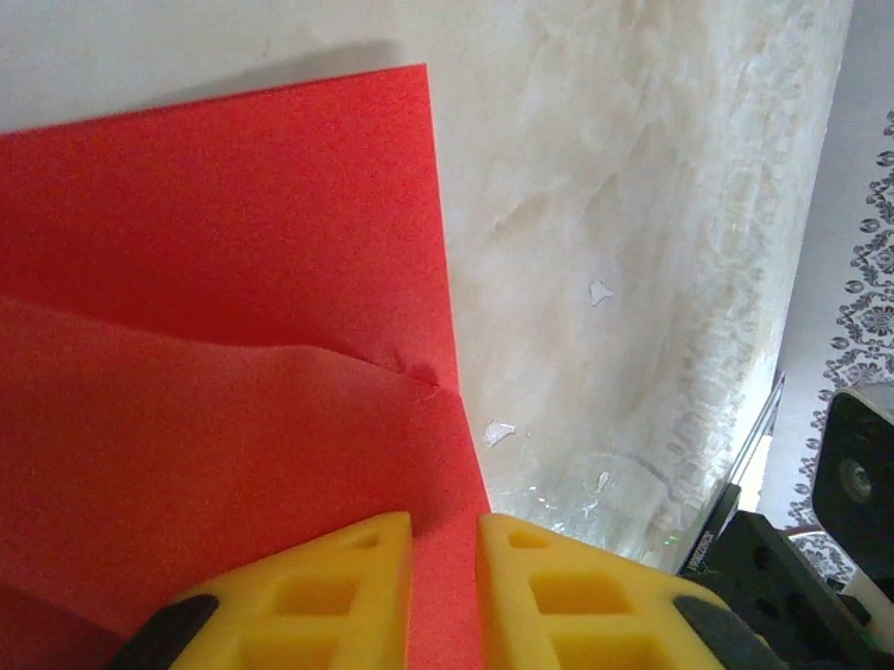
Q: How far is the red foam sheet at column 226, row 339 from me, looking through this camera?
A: ~0.063 metres.
